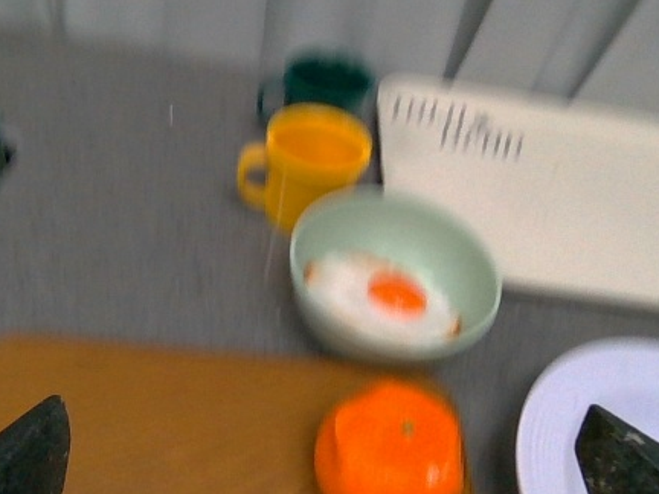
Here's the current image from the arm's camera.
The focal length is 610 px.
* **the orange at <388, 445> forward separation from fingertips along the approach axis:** 13.3 cm.
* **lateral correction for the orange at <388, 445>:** Right.
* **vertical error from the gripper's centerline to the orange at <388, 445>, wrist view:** Down by 12.8 cm.
